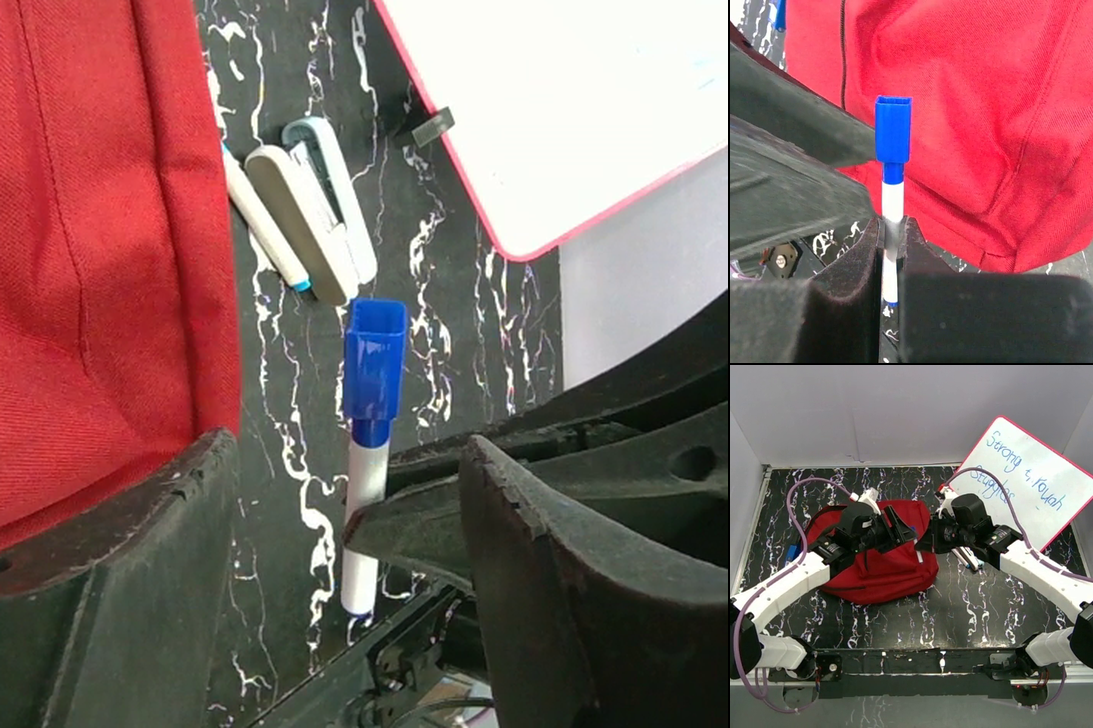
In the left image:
[request] Identify whichever of the grey stapler seen at (324, 209) and pixel (181, 393) lies farther from the camera.
[reply] the grey stapler seen at (324, 209)
[request] How much more depth does the white pen seen at (262, 224) have than pixel (99, 343)?
[reply] approx. 12.6cm
[request] Order pixel (447, 554) and pixel (444, 91) by distance to the camera: which is closest?
[reply] pixel (447, 554)
[request] For this image, determine the depth of pixel (463, 421).
[reply] approx. 56.5cm
[request] Is it more than 30cm from the camera to pixel (611, 337)?
[reply] yep
[request] what depth is pixel (502, 362) at
[reply] approx. 60.9cm
[request] How far is pixel (463, 421) to the white pen seen at (262, 224)?
[reply] approx. 27.0cm
[request] I want to know how far the grey stapler seen at (324, 209) is from pixel (181, 393).
[reply] approx. 16.6cm
